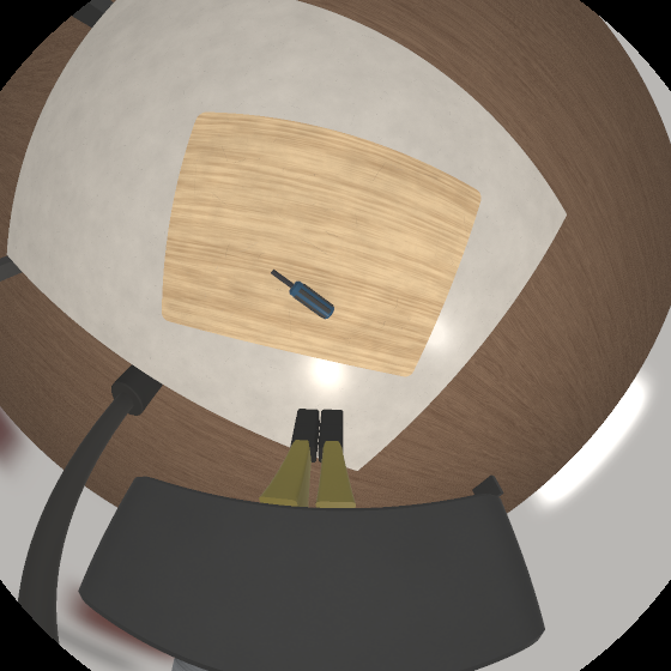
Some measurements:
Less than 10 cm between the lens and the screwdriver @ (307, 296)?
no
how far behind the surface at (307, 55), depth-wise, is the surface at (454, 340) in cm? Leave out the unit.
20.6
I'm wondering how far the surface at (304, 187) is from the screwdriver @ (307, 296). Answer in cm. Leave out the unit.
14.9
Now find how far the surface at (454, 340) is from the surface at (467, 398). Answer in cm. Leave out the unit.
139.3
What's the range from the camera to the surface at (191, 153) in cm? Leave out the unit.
26.1
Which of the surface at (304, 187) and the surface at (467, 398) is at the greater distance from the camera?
surface at (467, 398)
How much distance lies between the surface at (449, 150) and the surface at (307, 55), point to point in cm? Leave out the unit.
25.3
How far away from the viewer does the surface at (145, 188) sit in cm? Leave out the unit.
27.2
